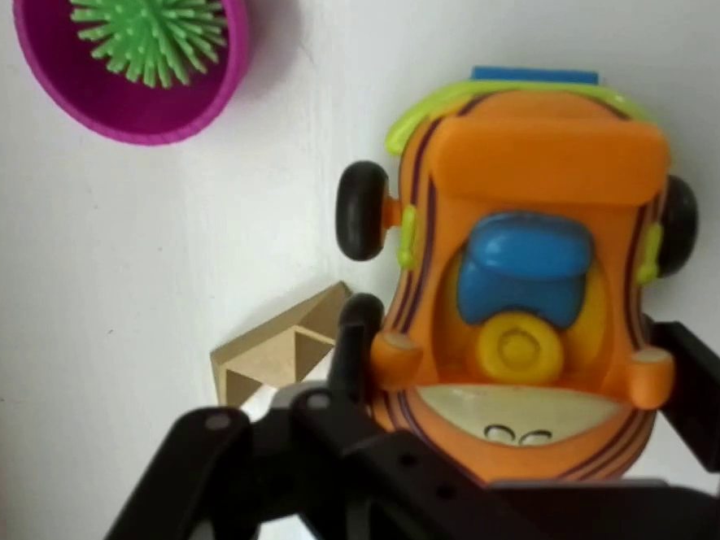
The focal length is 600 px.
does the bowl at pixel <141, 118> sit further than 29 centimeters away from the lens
Nope.

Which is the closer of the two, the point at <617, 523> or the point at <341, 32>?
The point at <617, 523>.

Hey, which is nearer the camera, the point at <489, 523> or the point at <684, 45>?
The point at <489, 523>.

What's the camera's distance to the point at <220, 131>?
~20.0 centimeters.

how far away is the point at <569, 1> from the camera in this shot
~16.8 centimeters.

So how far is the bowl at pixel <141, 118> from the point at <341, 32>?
~6.3 centimeters.

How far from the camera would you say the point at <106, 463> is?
~27.2 centimeters.

